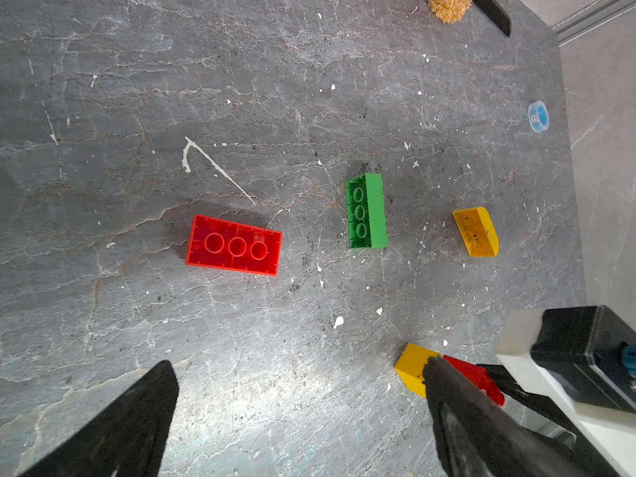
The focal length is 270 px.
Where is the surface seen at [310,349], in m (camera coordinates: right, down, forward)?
(-0.007, 0.090, 0.236)

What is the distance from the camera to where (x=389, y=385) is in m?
0.282

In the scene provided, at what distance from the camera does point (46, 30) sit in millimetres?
149

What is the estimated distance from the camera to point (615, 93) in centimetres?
57.9

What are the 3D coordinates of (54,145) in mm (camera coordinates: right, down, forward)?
(-160, -53, 150)

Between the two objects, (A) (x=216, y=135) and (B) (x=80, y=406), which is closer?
(B) (x=80, y=406)

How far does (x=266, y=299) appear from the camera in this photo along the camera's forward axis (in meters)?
0.217

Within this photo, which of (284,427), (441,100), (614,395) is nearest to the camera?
(614,395)

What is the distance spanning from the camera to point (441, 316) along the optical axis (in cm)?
33.2

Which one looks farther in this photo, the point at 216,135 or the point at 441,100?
the point at 441,100

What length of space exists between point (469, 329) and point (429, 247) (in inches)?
4.74

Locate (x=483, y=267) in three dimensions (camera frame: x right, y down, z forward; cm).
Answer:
(22.7, 3.7, 38.7)

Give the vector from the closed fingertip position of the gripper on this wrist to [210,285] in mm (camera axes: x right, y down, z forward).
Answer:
(-74, -14, 97)

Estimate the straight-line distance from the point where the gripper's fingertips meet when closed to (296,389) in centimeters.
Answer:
14.8

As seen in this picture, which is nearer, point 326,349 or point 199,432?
point 199,432

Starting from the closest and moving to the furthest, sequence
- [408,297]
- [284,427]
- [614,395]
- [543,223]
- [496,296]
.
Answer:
[614,395] < [284,427] < [408,297] < [496,296] < [543,223]

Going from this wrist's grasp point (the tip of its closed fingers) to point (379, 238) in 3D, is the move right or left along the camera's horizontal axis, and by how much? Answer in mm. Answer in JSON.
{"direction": "right", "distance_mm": 60}

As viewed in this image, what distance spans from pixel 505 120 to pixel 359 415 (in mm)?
473

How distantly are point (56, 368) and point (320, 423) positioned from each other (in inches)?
7.61

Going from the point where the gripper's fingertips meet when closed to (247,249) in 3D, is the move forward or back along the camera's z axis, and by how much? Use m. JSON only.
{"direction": "forward", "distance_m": 0.094}

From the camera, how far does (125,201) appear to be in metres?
0.168

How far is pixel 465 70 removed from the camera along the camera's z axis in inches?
15.74

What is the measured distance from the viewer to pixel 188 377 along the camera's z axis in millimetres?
184

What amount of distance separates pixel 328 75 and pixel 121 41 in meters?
0.175

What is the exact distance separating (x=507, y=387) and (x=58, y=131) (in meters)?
0.357

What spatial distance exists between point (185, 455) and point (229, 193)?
0.174 m

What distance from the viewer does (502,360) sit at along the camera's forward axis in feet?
0.503
